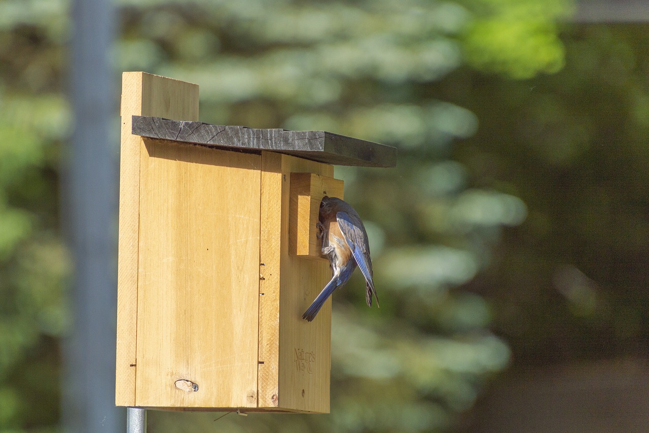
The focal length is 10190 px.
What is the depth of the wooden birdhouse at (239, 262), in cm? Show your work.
Opposite edges: (194, 84), (194, 410)
Real span ≈ 29.0 cm
Apparent span = 410 - 84 = 326 px
Distance from the camera = focal length * real span / apparent span = 10190 * 29.0 / 326 = 906.5 cm
